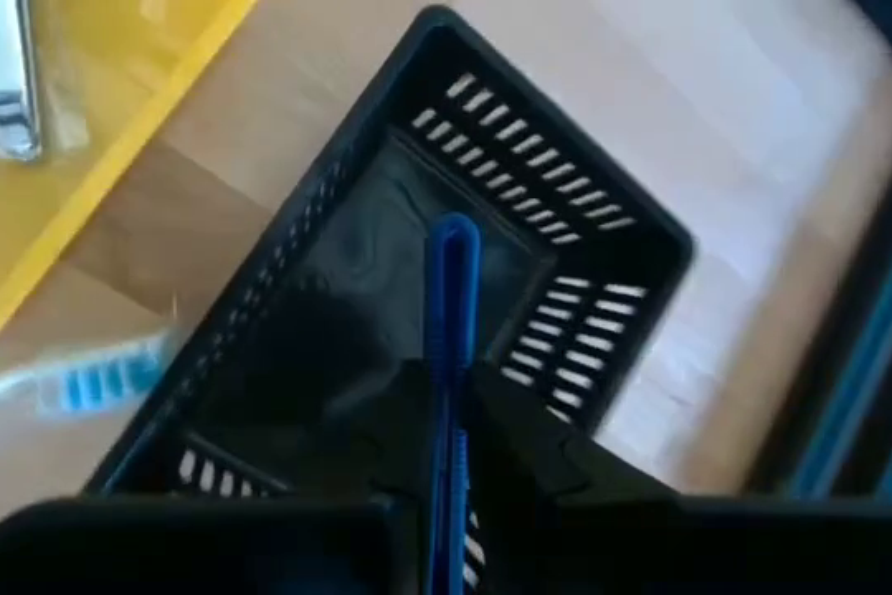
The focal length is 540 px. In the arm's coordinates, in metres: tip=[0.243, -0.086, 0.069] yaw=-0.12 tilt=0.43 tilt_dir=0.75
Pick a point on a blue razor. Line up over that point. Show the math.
Blue razor: at (451, 314)
Going straight down, the gripper lands at: (364, 340)
Gap right in the picture ~ -0.006 m (measured in the arm's xy plane; from this camera angle, the point appears right of the landing spot)
Gap up in the picture ~ 0.015 m
Picture right, in the arm's axes = (cos(yaw), sin(yaw)) = (cos(-0.12), sin(-0.12)) = (0.993, -0.120)
Picture up, in the arm's axes = (-sin(yaw), cos(yaw)) = (0.120, 0.993)
Move = gap right * picture right + gap up * picture up = -0.006 * (0.993, -0.120) + 0.015 * (0.120, 0.993) = (-0.004, 0.016) m
Target = tip + move = (0.243, -0.086) + (-0.004, 0.016) = (0.239, -0.070) m
Distance to move = sqrt((-0.004)**2 + 0.016**2) = 0.016 m
Lined up already (within 0.02 m)? 0.016 < 0.02, so yes
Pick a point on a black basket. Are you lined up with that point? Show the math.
Black basket: at (569, 248)
Going straight down, the gripper lands at: (364, 340)
Gap right in the picture ~ 0.075 m
Gap up in the picture ~ 0.033 m
Picture right, in the arm's axes = (cos(yaw), sin(yaw)) = (cos(-0.12), sin(-0.12)) = (0.993, -0.120)
Picture up, in the arm's axes = (-sin(yaw), cos(yaw)) = (0.120, 0.993)
Move = gap right * picture right + gap up * picture up = 0.075 * (0.993, -0.120) + 0.033 * (0.120, 0.993) = (0.078, 0.024) m
Target = tip + move = (0.243, -0.086) + (0.078, 0.024) = (0.321, -0.062) m
Distance to move = sqrt(0.078**2 + 0.024**2) = 0.082 m
Lined up (within 0.02 m)? 0.082 >= 0.02, so no
